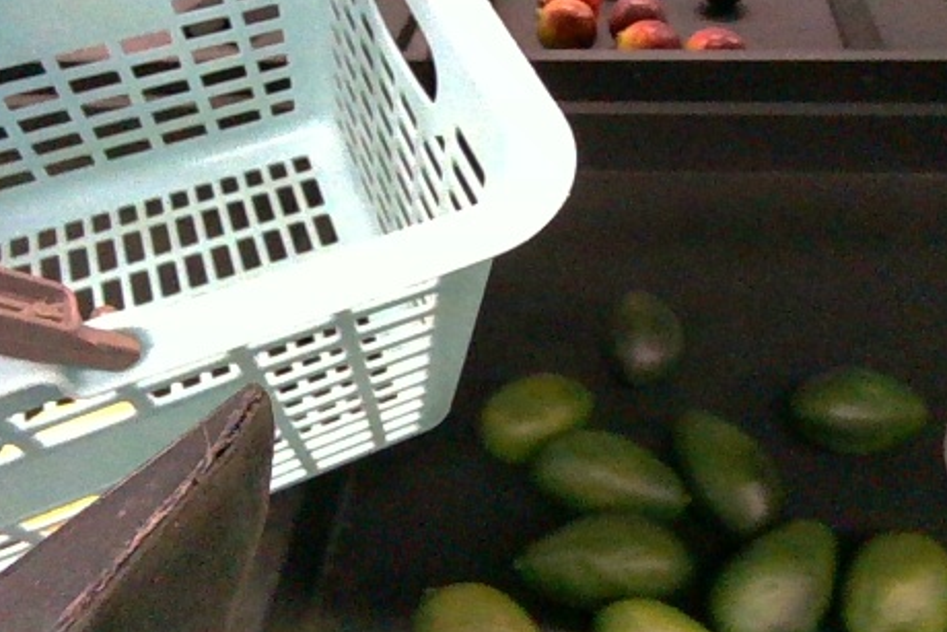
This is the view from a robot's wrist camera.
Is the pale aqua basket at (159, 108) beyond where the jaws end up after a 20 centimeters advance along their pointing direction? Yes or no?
yes
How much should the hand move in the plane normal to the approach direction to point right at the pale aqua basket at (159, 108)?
21.2 centimeters left, 8.8 centimeters down
